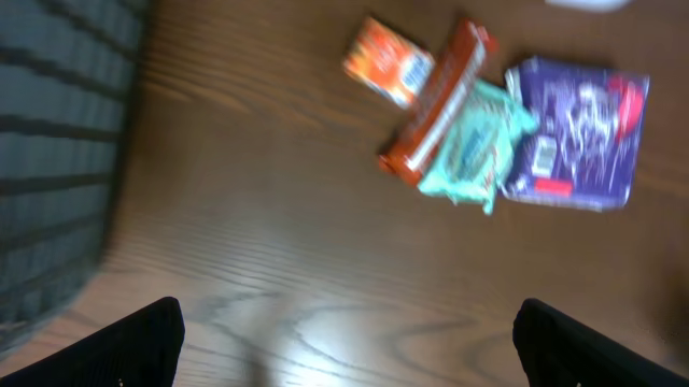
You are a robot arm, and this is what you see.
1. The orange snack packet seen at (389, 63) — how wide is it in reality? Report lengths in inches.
2.2 inches.
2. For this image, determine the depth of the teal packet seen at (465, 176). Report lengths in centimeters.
34.8 centimeters.
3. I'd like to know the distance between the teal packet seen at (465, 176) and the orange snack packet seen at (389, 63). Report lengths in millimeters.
134 millimeters.
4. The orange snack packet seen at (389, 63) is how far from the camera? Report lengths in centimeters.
33.8 centimeters.
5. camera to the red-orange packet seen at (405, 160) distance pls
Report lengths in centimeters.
35.2 centimeters.
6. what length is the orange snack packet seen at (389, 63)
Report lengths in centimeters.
7.8 centimeters.
